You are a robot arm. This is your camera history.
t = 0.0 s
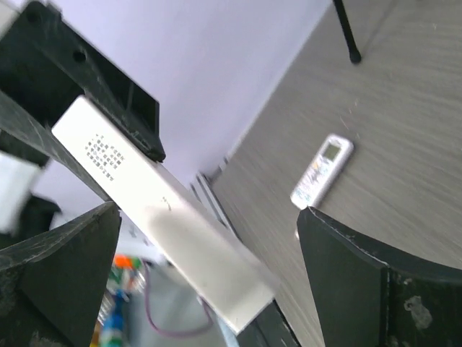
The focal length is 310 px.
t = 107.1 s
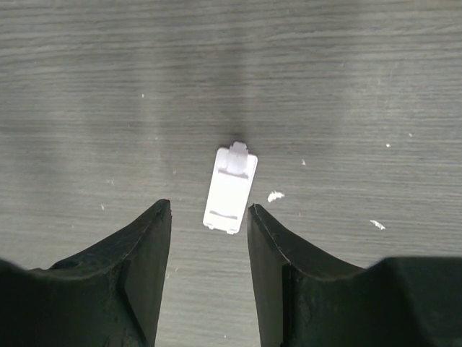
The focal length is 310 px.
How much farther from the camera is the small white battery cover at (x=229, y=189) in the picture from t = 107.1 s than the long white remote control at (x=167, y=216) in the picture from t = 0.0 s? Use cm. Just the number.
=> 3.4
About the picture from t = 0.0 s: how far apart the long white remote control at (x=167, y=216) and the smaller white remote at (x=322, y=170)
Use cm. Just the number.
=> 40.0
